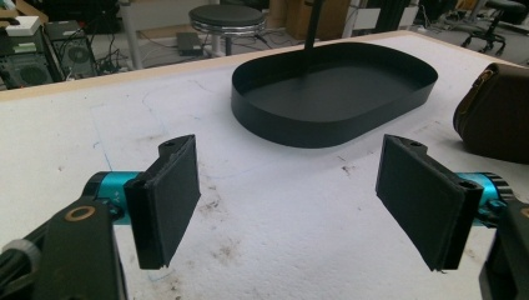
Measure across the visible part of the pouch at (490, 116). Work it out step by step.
Real span ≈ 9.0 cm
Opposite edges: (490, 64), (490, 156)
Span in the image = 156 − 64 = 92 px
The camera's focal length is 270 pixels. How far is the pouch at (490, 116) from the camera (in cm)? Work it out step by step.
Depth = focal length × real span / span in the image = 270 × 9.0 / 92 = 26.4 cm
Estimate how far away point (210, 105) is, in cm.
30.3
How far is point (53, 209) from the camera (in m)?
0.183
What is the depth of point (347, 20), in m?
2.137
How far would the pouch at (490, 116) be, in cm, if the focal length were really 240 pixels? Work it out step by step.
Depth = focal length × real span / span in the image = 240 × 9.0 / 92 = 23.5 cm
